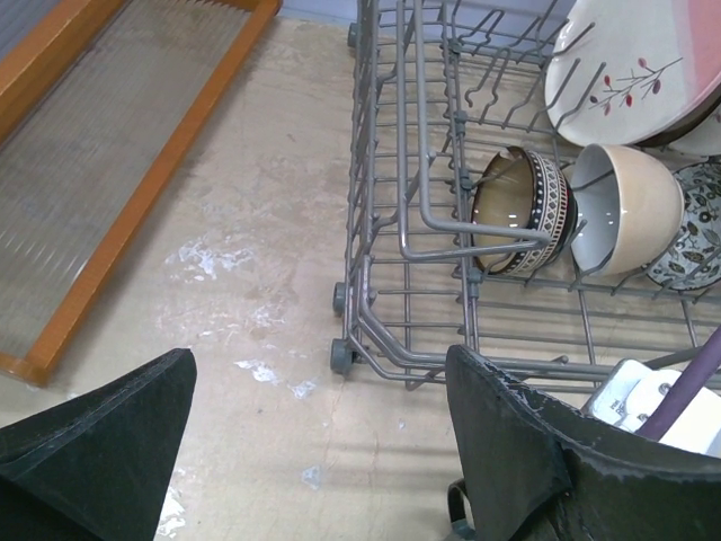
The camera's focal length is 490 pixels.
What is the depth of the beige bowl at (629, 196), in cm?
39.0
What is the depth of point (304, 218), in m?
0.480
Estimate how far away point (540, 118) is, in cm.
57.6
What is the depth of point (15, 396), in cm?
37.5
